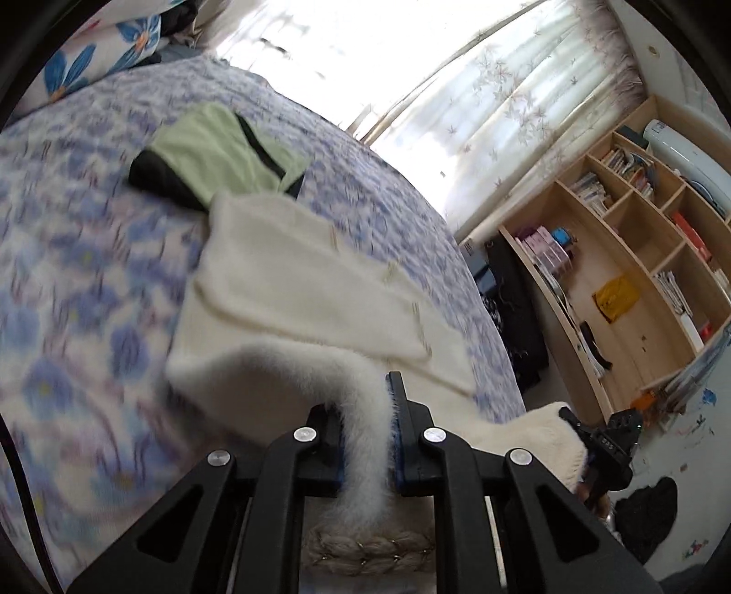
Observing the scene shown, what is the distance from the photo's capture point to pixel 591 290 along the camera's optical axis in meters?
1.140

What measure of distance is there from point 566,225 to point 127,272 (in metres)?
1.897

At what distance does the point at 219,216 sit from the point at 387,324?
12.37 inches

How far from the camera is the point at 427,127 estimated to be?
1.211 m

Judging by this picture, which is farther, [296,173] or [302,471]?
[296,173]

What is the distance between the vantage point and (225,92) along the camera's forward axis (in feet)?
1.906

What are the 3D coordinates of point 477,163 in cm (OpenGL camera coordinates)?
(62.5, 80.9, -130.6)

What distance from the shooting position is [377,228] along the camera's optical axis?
2.452 ft

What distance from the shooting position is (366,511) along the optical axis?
0.067 meters

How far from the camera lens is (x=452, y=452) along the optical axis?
0.069m

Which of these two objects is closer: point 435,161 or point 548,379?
point 548,379

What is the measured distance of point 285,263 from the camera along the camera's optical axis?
0.390 metres

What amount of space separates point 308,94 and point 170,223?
3.988ft

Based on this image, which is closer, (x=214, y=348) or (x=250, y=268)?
(x=214, y=348)

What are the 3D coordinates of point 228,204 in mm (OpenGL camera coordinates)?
(-191, 149, -344)

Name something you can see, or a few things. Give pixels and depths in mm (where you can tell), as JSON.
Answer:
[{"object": "flowered bed", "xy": [82, 283]}, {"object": "cream fuzzy sweater", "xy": [297, 283], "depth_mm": 385}]

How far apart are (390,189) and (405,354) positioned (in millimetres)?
794

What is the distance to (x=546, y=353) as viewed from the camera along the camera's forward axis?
1163 mm
